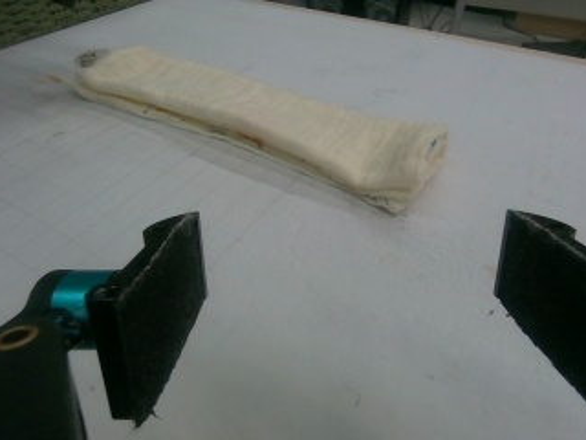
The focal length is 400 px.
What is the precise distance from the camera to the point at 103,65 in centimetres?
34.4

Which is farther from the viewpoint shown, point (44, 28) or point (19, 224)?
point (44, 28)

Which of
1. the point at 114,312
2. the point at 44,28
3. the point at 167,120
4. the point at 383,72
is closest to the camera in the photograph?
the point at 114,312

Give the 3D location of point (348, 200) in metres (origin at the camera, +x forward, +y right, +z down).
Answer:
(0.242, 0.034, -0.012)

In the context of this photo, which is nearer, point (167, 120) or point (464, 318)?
point (464, 318)

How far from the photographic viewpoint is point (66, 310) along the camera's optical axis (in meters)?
0.07

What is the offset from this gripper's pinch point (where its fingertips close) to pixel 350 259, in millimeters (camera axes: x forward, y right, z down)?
(96, 17, 14)

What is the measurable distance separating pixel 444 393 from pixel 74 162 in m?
0.27

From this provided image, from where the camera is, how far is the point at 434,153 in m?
0.23

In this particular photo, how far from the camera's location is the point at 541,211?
0.754 feet

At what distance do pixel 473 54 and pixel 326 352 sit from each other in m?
0.36

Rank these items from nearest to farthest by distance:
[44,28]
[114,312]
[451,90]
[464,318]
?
[114,312] → [464,318] → [451,90] → [44,28]

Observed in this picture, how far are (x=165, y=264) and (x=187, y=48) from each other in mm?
402

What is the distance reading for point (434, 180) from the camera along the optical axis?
25.3 centimetres

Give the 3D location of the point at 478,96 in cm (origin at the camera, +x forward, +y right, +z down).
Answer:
(33.4, 16.0, -10.6)

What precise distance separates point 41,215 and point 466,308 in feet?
0.79

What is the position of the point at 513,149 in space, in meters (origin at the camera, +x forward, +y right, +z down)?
(0.276, 0.158, -0.050)

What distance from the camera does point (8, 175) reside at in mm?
271

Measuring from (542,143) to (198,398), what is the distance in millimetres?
281

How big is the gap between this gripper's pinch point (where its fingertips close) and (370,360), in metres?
0.08

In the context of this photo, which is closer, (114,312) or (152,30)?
(114,312)

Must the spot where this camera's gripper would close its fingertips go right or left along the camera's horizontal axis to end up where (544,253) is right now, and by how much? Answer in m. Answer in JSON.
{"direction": "right", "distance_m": 0.040}

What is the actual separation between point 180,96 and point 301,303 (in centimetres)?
19.0

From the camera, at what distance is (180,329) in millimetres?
90

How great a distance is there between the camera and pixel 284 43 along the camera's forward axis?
0.43m

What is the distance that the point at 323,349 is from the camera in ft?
0.56

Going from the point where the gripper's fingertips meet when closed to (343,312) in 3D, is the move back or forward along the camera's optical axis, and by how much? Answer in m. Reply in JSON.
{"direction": "forward", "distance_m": 0.073}
